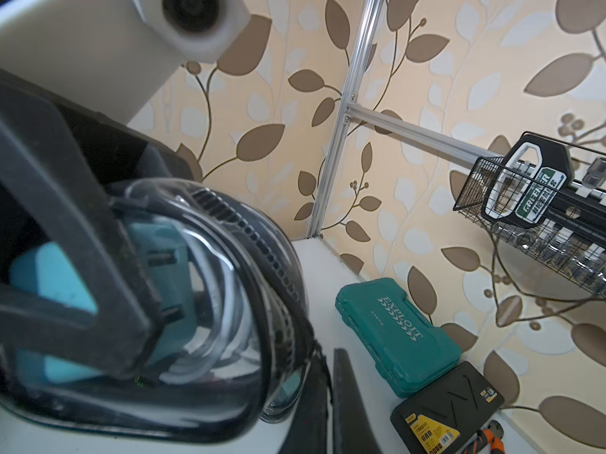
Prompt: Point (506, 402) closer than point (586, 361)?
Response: No.

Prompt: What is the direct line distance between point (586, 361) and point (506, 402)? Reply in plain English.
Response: Roughly 6.8 in in a straight line.

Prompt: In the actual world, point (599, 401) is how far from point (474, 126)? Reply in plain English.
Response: Estimated: 19.8 in.

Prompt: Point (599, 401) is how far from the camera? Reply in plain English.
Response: 15.2 in, roughly.

